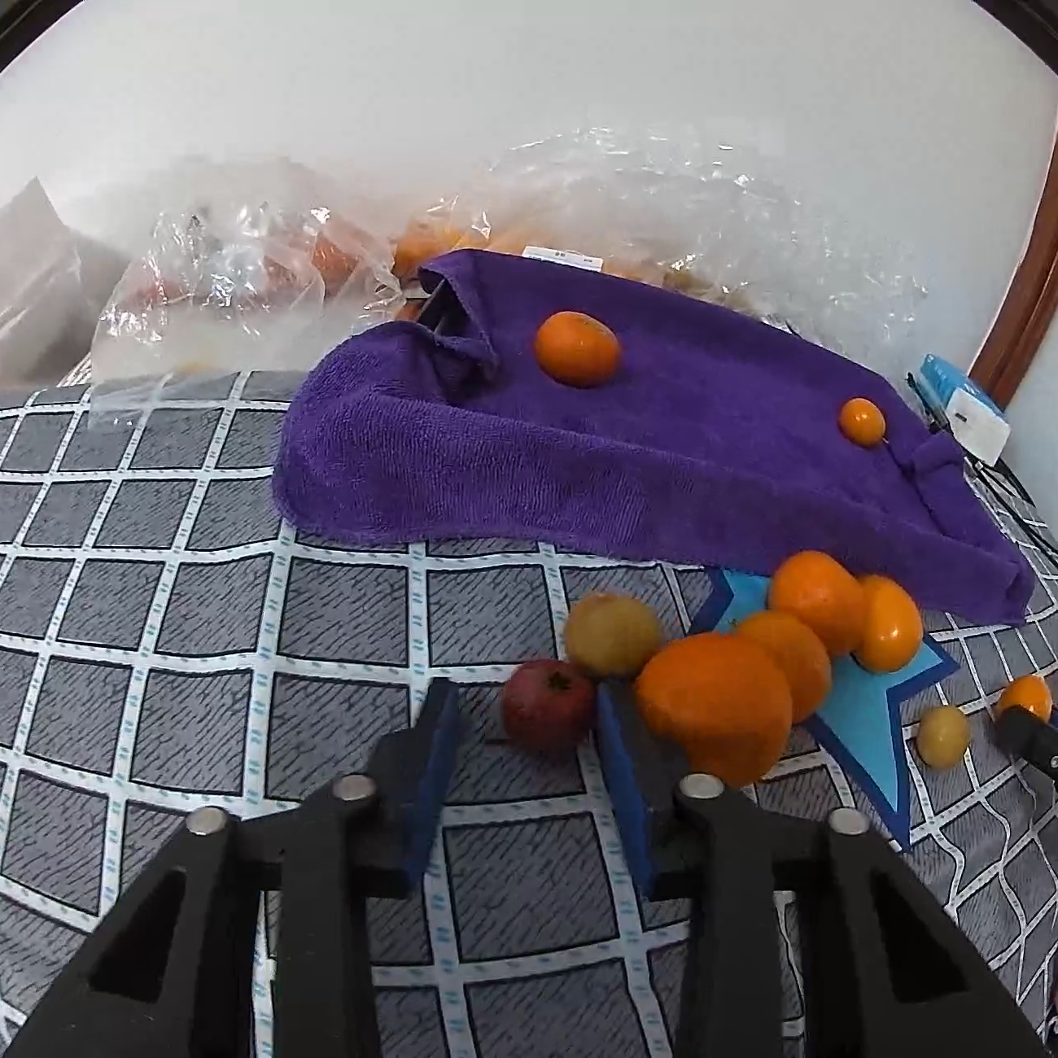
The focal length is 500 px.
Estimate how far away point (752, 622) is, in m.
0.128
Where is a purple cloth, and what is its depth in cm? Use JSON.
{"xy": [710, 409], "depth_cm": 24.6}
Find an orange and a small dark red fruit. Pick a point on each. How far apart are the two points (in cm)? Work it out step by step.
Orange: at (792, 644), depth ≈ 12.0 cm
Small dark red fruit: at (548, 699), depth ≈ 11.3 cm
Offset in the image plane ≈ 6.7 cm
Depth offset = 12.0 - 11.3 = 0.7 cm
Straight-line distance = √(offset in the image plane² + depth offset²) = √(6.7² + 0.7²) = 6.7 cm
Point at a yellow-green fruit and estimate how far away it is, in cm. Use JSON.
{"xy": [611, 633], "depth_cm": 12.4}
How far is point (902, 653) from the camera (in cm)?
14.2
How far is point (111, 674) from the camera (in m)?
0.105
